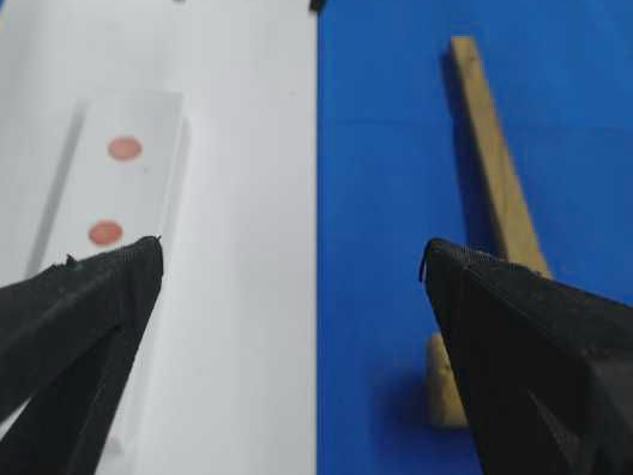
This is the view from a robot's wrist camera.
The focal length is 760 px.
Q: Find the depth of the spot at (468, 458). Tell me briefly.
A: The depth is 361 mm.
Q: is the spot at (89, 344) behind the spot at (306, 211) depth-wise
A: nope
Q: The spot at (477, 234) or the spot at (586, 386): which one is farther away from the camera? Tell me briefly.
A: It would be the spot at (477, 234).
